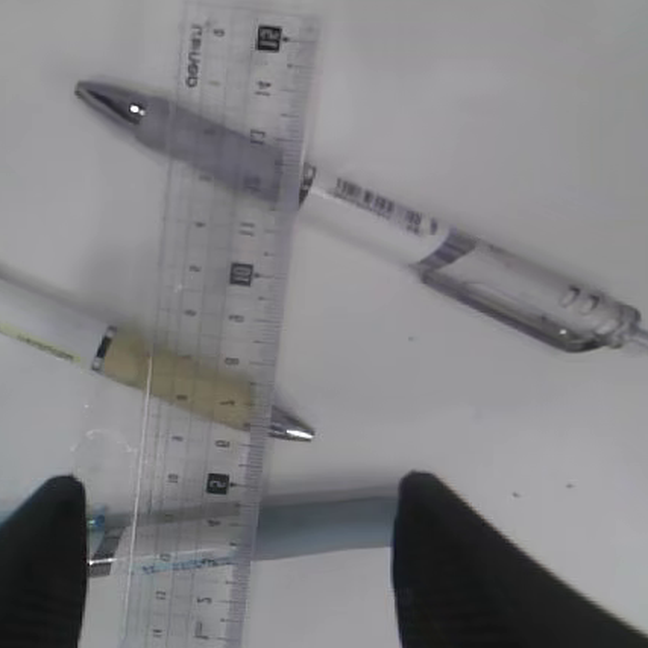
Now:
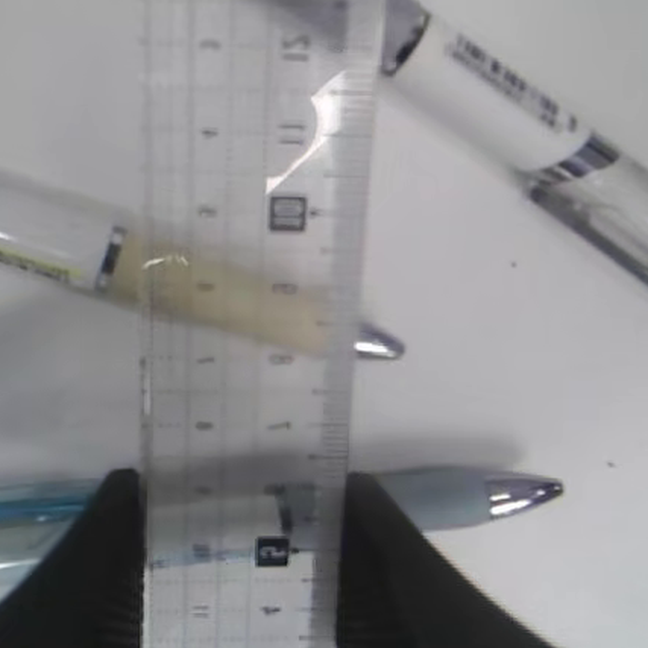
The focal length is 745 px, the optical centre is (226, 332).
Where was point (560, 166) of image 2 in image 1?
[436, 256]
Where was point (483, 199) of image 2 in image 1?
[387, 283]
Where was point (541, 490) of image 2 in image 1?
hidden
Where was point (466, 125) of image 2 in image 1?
[360, 233]
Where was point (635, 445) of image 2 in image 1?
[536, 473]
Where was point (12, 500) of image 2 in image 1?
hidden
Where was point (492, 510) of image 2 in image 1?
hidden
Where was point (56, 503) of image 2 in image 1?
hidden
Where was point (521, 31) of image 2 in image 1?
[400, 165]
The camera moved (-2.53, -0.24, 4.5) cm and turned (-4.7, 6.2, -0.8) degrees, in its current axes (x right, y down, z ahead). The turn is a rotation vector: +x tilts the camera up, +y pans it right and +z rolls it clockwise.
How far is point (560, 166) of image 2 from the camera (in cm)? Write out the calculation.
Match in image 1: (436, 256)
Lens distortion: small
Without the rotation = (436, 256) rotated by (4.7, -6.2, 0.8) degrees = (355, 199)
Parallax in x = 355 − 560 = -205 px
Pixels from centre = 355 − 226 = 129 px
Depth = (focal length × move right − pixels from centre × move ahead) ÷ parallax = (745 × (-2.53) − 129 × 4.5) ÷ (-205) = (-1884.85 − 580.5) ÷ (-205) = -2465.35 ÷ (-205) = 12.0 cm
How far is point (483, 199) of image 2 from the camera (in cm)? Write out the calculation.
Match in image 1: (387, 283)
Lens distortion: small
Without the rotation = (387, 283) rotated by (4.7, -6.2, 0.8) degrees = (306, 224)
Parallax in x = 306 − 483 = -177 px
Pixels from centre = 306 − 226 = 80 px
Depth = (focal length × move right − pixels from centre × move ahead) ÷ parallax = (745 × (-2.53) − 80 × 4.5) ÷ (-177) = (-1884.85 − 360) ÷ (-177) = -2244.85 ÷ (-177) = 12.7 cm
